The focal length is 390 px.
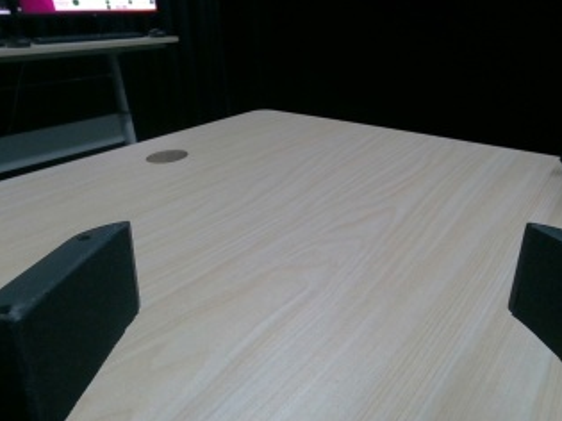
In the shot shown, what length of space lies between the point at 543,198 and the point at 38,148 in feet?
6.647

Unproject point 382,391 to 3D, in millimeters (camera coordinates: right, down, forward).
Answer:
(44, 79, 168)

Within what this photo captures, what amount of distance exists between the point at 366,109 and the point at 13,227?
1323 millimetres

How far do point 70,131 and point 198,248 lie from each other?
6.302ft

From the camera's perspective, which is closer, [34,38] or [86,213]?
[86,213]

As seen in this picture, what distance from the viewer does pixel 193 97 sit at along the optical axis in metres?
2.572

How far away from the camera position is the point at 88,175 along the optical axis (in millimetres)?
423

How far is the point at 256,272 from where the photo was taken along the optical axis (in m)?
0.251

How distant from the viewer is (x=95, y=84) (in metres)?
2.059

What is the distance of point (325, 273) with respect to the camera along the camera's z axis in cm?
24.6

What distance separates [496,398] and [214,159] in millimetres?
363

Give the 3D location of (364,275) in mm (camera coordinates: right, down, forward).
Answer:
(52, 41, 241)

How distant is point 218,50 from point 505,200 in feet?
8.272

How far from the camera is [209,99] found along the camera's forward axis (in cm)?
265.9

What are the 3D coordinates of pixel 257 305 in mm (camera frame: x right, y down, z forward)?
(-13, 54, 222)

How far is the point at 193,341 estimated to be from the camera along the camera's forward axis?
20.0 centimetres

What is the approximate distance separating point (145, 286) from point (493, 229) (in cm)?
24.8

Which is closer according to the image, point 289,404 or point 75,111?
point 289,404

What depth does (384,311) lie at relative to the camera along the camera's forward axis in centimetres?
21.2

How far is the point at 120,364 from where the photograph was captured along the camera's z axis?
0.620ft

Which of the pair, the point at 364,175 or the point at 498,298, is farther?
the point at 364,175

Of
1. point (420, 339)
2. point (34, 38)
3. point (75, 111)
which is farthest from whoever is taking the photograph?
point (75, 111)

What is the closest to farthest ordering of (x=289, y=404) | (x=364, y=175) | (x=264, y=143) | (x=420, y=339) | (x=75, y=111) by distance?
(x=289, y=404) → (x=420, y=339) → (x=364, y=175) → (x=264, y=143) → (x=75, y=111)
